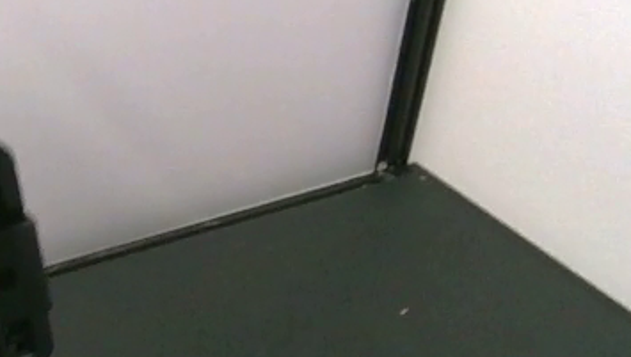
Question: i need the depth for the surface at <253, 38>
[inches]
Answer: Roughly 32.1 inches

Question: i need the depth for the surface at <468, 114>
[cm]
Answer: Roughly 93.2 centimeters

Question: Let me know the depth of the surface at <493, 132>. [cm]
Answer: Roughly 90.5 centimeters

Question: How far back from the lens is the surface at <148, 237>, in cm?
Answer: Roughly 85.2 centimeters

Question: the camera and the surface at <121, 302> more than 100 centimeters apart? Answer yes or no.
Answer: No

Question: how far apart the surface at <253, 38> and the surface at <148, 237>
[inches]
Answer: Roughly 9.7 inches

